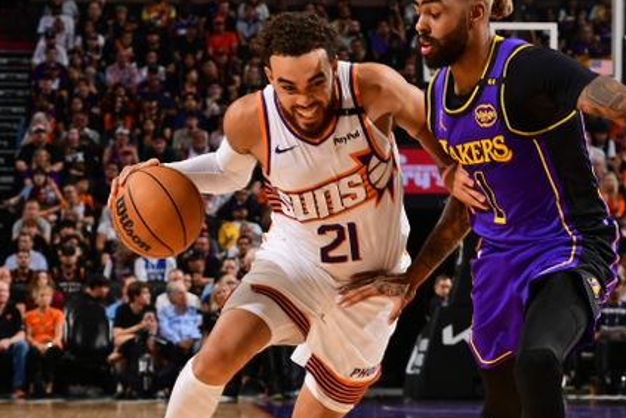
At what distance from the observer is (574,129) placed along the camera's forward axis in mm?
4609

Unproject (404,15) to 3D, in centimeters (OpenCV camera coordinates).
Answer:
(121, -254, 2003)

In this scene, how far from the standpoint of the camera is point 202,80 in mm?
19028

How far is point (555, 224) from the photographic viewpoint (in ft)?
15.2

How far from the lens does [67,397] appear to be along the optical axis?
14.2m

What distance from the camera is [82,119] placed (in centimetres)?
1784

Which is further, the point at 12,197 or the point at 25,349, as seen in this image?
the point at 12,197

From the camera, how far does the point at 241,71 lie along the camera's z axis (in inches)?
750

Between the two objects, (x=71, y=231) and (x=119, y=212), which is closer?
(x=119, y=212)

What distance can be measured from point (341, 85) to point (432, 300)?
31.3 feet

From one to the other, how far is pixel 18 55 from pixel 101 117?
373 centimetres

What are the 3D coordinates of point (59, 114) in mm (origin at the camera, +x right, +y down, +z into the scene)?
(-3071, -1139, 18425)

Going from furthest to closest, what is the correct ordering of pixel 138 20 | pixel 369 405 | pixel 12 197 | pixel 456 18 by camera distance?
pixel 138 20 > pixel 12 197 > pixel 369 405 > pixel 456 18

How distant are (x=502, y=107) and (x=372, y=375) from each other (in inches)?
42.1

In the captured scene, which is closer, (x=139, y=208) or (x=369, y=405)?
(x=139, y=208)

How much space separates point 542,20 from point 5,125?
888 cm

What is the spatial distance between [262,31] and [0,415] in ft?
24.8

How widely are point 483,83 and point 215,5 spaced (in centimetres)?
1595

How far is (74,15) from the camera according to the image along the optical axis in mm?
20234

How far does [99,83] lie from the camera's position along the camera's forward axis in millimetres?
18952

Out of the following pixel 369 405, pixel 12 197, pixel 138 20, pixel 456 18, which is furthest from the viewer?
pixel 138 20

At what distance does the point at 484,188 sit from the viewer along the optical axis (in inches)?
186

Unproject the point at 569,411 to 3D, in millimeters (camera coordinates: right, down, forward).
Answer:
(2161, 1705, 12731)
